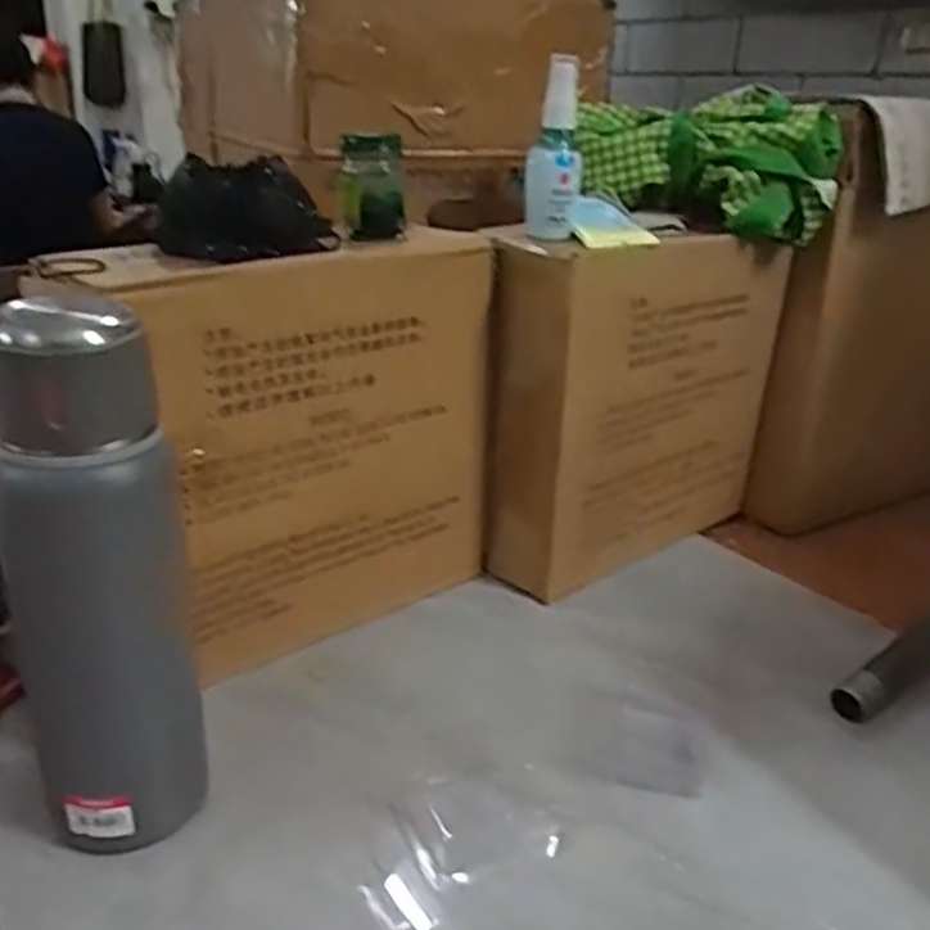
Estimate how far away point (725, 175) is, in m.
0.659
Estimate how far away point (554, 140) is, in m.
0.598
